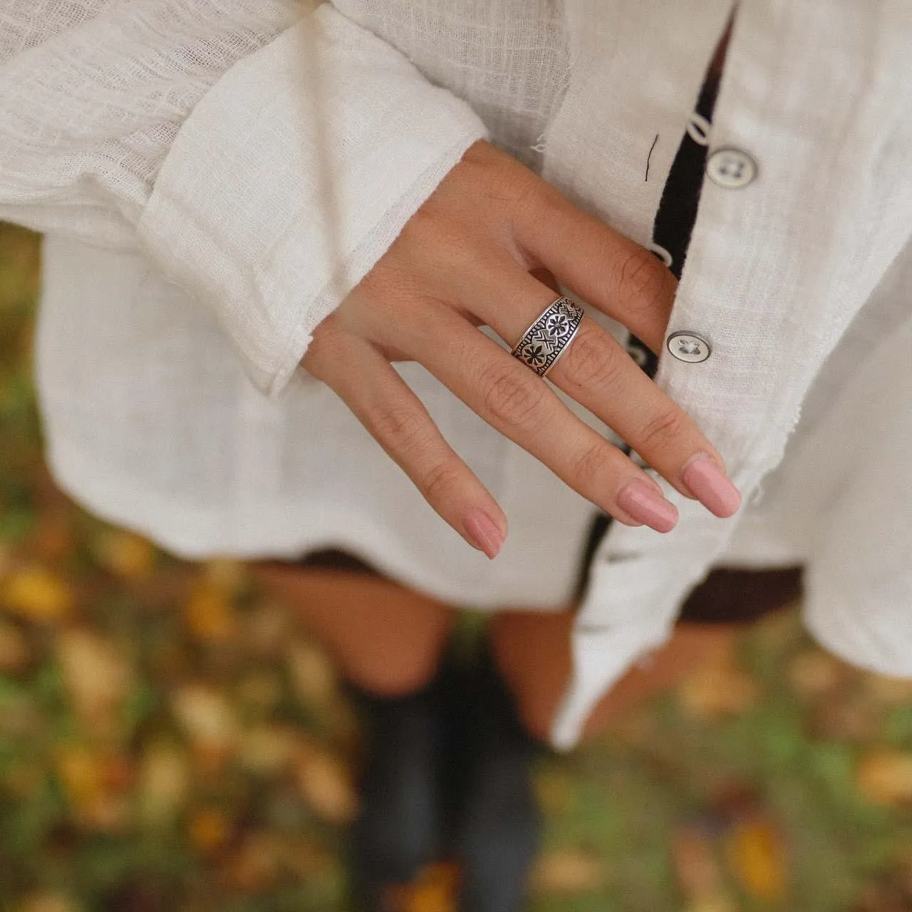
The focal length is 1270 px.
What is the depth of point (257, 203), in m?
0.330
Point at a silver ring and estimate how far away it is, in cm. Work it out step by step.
Pixel: (549, 335)
Edges: (526, 365), (573, 303)
Apparent span = sqrt((573 - 526)**2 + (365 - 303)**2) = 78 px
Physical span ~ 2.0 cm
Distance = focal length * physical span / apparent span = 1270 * 2.0 / 78 = 32.6 cm
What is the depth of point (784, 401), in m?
0.326
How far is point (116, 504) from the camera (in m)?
0.485
